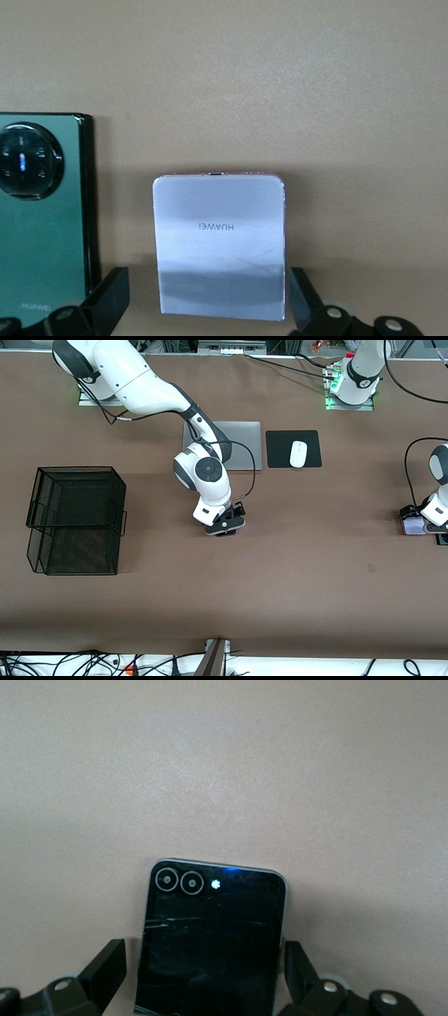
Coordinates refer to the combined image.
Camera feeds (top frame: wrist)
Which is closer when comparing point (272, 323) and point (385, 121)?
point (385, 121)

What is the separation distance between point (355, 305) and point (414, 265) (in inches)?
1.65

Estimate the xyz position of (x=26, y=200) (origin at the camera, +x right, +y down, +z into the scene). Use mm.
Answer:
(-123, 19, 165)

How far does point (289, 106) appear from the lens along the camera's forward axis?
15.4 cm

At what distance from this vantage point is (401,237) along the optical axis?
0.516ft

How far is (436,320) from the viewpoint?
16.1cm

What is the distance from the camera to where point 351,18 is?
0.14m

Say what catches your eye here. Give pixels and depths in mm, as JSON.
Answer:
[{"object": "dark green phone", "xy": [42, 217], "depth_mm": 165}, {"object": "pale lilac-white phone", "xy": [218, 245], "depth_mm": 153}]

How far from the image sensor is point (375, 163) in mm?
154

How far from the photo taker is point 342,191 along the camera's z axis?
15.8 cm

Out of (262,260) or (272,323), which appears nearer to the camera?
(262,260)

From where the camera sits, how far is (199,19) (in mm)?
153

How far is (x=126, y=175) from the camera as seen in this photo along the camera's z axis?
0.17m

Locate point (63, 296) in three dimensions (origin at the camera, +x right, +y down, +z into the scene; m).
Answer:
(-0.104, 0.080, 0.171)

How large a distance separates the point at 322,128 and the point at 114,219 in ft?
0.46

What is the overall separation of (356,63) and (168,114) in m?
0.11

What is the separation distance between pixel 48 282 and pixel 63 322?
9.1 centimetres
